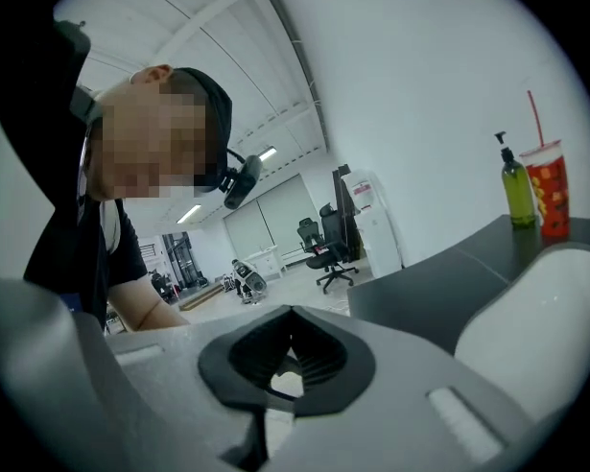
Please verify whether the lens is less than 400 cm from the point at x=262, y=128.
yes
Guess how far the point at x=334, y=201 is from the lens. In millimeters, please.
about 3795 mm
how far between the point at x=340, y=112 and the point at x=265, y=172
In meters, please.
about 2.953 m
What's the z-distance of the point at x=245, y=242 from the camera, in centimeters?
about 464.0 cm
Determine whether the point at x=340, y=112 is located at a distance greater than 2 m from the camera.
no
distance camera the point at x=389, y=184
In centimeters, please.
about 105.5 cm
